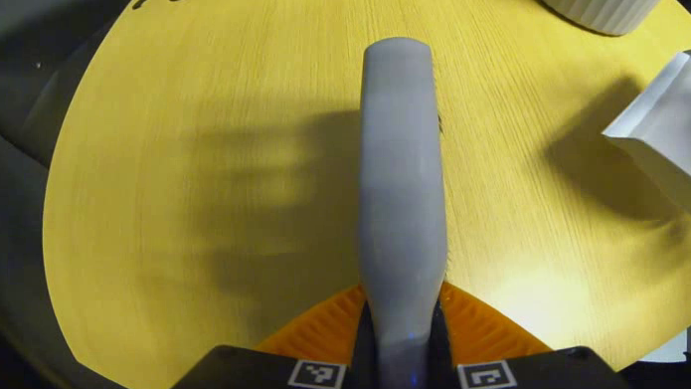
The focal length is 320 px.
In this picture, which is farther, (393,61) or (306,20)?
(306,20)

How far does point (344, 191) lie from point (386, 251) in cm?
12.6

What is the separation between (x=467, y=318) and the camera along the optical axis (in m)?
0.099

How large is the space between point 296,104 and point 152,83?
177 millimetres

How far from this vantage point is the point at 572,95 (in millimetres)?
217

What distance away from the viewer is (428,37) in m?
0.254

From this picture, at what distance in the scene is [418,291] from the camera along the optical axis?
0.094m

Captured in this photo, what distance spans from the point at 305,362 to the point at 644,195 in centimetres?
28.5

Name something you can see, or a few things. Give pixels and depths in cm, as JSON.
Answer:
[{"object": "table", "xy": [217, 173], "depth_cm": 23.5}]

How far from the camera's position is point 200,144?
0.802 ft

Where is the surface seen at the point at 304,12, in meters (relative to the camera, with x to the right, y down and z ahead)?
(-0.052, -0.213, 0.284)

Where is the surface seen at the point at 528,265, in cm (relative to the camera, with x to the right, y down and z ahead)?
(12.1, 6.1, 18.8)

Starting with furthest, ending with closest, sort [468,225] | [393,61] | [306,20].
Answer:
[306,20], [468,225], [393,61]

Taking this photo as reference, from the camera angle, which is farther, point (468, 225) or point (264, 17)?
point (264, 17)

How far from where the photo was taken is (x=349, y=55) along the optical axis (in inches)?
10.13

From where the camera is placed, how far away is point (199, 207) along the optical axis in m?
0.229

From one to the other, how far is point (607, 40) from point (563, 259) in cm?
29.3

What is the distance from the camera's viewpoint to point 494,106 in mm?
224
